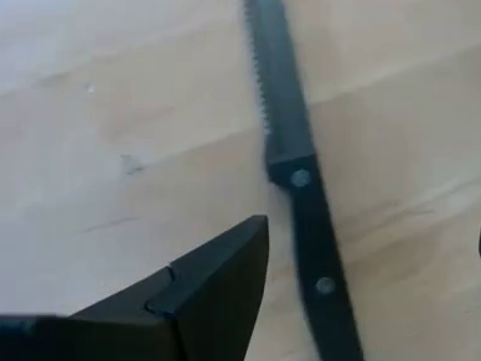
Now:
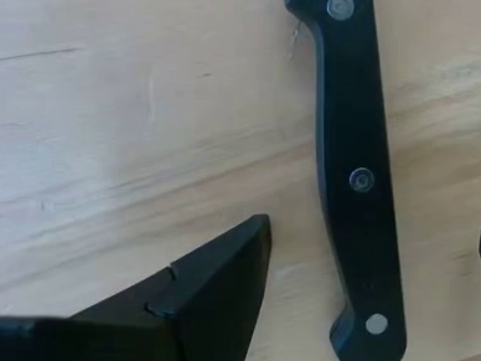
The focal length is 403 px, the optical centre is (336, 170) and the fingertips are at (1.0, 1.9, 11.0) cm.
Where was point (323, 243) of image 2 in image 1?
[306, 336]
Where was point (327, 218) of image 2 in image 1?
[307, 316]
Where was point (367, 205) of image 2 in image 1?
[332, 303]
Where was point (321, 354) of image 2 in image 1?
out of view
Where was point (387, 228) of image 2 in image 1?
[348, 320]
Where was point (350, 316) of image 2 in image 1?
out of view
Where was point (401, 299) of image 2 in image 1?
out of view
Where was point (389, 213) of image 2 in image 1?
[349, 310]
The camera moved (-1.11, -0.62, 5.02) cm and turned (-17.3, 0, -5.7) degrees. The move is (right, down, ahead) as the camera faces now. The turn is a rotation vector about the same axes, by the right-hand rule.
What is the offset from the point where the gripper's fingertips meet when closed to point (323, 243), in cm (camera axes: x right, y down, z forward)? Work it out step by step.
In image 1: (306, 336)
Lens distortion: small
Corrected for the turn = (306, 336) rotated by (17.3, 0, 5.7) degrees = (299, 203)
Disparity in y = 203 - 243 = -40 px
Pixels from centre = 203 - 170 = 33 px
Depth = (focal length * move down - pixels from centre * move ahead) / disparity = (403 * (-0.62) - 33 * 5.02) / (-40) = (-249.86 - 165.66) / (-40) = -415.52 / (-40) = 10.4 cm
Right of the camera = (x - centre x) * depth / focal length = (323 - 336) * 10.4 / 403 = -0.3 cm
Down from the camera = (y - centre y) * depth / focal length = (243 - 170) * 10.4 / 403 = 1.9 cm
From the fingertips = (right, down, depth) - fingertips = (-0.3, 1.9, 10.4) - (1.0, 1.9, 11.0) = (-1.3, 0.0, -0.6) cm
Between the fingers? yes
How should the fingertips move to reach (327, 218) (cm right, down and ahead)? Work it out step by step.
In image 1: (307, 316)
Lens distortion: small
Corrected for the turn = (307, 316) rotated by (17.3, 0, 5.7) degrees = (301, 185)
Disparity in y = 185 - 218 = -33 px
Pixels from centre = 185 - 170 = 15 px
Depth = (focal length * move down - pixels from centre * move ahead) / disparity = (403 * (-0.62) - 15 * 5.02) / (-33) = (-249.86 - 75.3) / (-33) = -325.16 / (-33) = 9.9 cm
Right of the camera = (x - centre x) * depth / focal length = (327 - 336) * 9.9 / 403 = -0.2 cm
Down from the camera = (y - centre y) * depth / focal length = (218 - 170) * 9.9 / 403 = 1.2 cm
From the fingertips = (right, down, depth) - fingertips = (-0.2, 1.2, 9.9) - (1.0, 1.9, 11.0) = (-1.2, -0.7, -1.1) cm
Between the fingers? maybe
